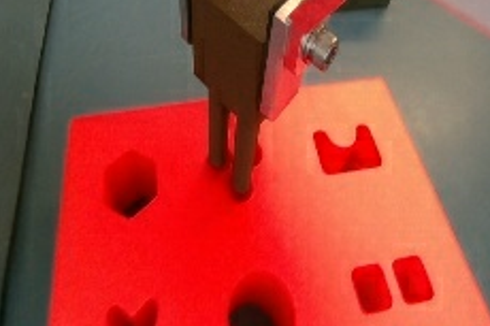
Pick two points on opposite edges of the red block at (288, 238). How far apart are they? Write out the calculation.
Physical span ≈ 23.1 cm
Edge pixels: (58, 238), (454, 238)
Span in the image = 454 − 58 = 396 px
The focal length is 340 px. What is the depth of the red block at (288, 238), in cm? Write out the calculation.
Depth = focal length × physical span / span in the image = 340 × 23.1 / 396 = 19.8 cm
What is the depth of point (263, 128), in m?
0.23
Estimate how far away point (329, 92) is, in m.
0.24
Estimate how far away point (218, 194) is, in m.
0.20
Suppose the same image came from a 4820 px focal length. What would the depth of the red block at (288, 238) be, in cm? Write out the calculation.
Depth = focal length × physical span / span in the image = 4820 × 23.1 / 396 = 281.2 cm
